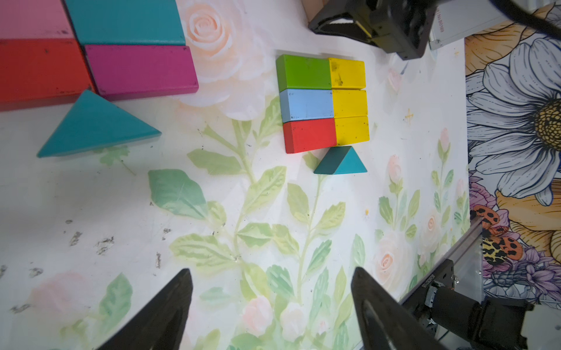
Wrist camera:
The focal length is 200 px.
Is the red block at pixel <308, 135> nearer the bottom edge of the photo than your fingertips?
No.
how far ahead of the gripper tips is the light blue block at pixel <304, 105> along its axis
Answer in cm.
14.5 cm.
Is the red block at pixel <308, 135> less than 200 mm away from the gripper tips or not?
Yes.
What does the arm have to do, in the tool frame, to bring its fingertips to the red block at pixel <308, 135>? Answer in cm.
Right 3.6 cm, up 2.5 cm, forward 13.5 cm.
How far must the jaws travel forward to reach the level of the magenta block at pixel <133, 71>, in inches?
3.2 in.
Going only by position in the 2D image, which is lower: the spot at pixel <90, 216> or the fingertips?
The fingertips.
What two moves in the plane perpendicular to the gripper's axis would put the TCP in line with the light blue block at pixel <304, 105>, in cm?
Right 3.1 cm, up 5.2 cm.
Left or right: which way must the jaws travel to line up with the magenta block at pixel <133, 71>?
Left.
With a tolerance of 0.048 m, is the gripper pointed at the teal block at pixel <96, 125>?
No.
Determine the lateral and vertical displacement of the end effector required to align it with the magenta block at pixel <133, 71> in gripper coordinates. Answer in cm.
Left 9.3 cm, up 8.4 cm.
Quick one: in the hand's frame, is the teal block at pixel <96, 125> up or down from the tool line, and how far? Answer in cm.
Up 5.9 cm.
